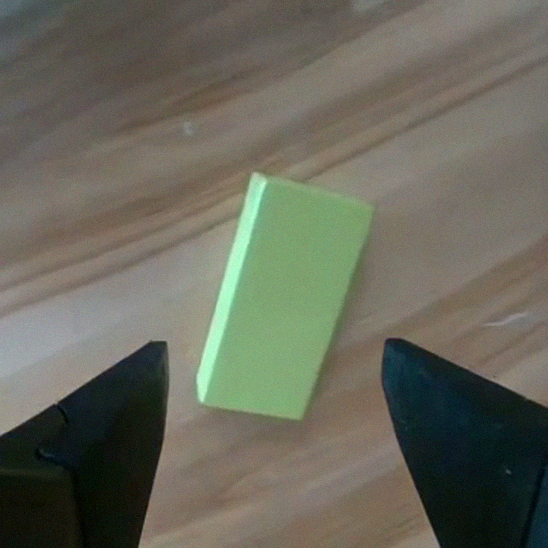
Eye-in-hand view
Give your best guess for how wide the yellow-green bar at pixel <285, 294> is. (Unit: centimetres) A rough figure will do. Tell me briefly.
The span of the yellow-green bar at pixel <285, 294> from edge to edge is 3 centimetres.
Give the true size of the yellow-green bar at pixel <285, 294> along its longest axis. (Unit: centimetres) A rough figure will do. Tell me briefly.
The physical length of the yellow-green bar at pixel <285, 294> comes to roughly 7 centimetres.
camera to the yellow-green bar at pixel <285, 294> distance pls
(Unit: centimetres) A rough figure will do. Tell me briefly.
The yellow-green bar at pixel <285, 294> appears at a camera distance of 13 centimetres.
